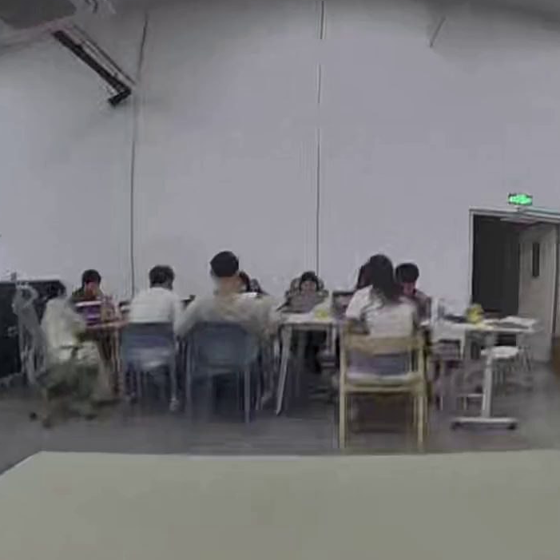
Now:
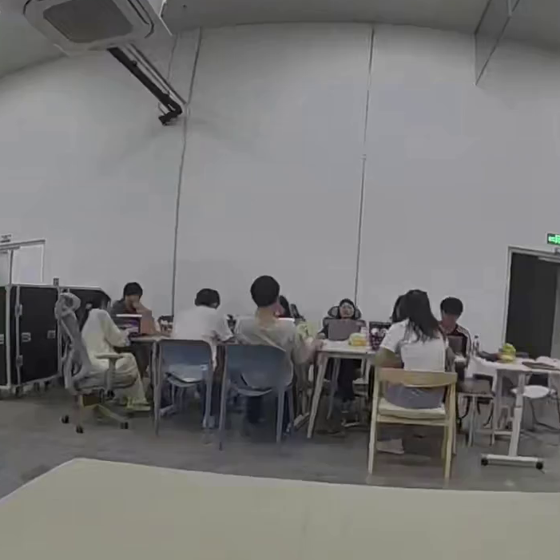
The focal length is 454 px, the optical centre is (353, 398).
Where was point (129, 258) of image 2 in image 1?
[85, 246]
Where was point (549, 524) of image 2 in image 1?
[528, 485]
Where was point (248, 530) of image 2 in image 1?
[216, 513]
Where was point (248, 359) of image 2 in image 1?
[211, 338]
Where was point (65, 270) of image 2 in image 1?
[22, 263]
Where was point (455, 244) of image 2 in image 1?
[415, 209]
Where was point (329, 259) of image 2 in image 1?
[288, 232]
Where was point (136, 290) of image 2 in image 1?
[94, 277]
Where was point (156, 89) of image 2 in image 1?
[103, 72]
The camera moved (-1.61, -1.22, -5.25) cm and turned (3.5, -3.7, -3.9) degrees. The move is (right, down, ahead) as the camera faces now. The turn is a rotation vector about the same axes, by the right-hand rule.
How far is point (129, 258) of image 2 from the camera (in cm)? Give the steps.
Match in image 1: (85, 246)
Lens distortion: too large to triangulate
Depth: about 590.7 cm
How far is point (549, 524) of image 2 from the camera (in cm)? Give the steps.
Match in image 1: (528, 485)
Lens distortion: too large to triangulate
Depth: about 119.1 cm
